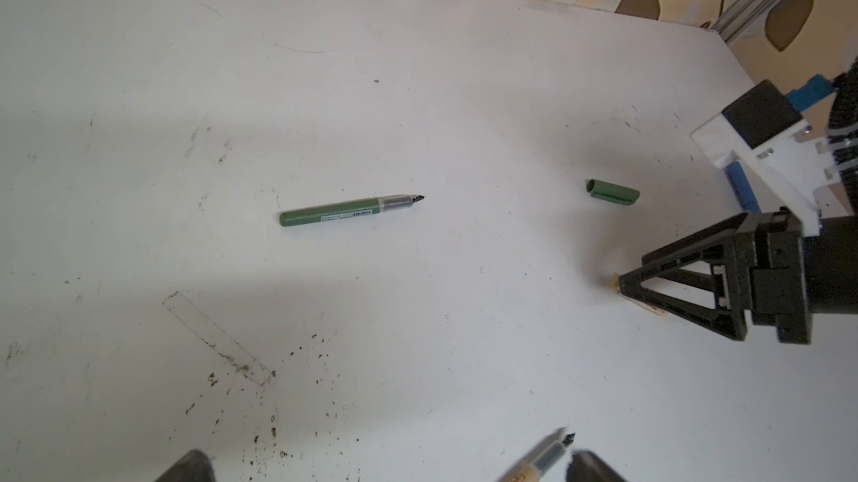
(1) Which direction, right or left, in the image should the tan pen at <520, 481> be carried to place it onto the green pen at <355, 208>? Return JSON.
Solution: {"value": "left"}
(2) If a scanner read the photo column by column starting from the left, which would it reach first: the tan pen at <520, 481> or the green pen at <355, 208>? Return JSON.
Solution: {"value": "the green pen"}
